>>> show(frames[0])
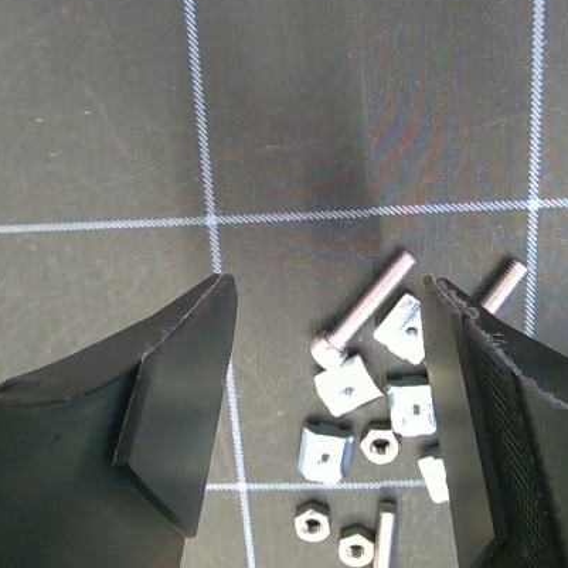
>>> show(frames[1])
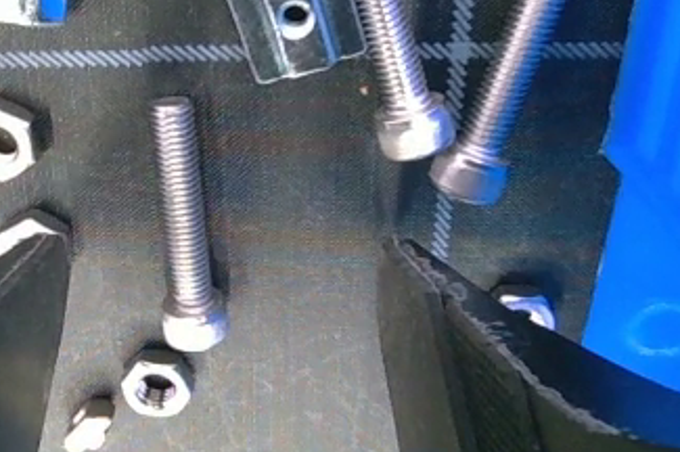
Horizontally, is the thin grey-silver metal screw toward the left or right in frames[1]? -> left
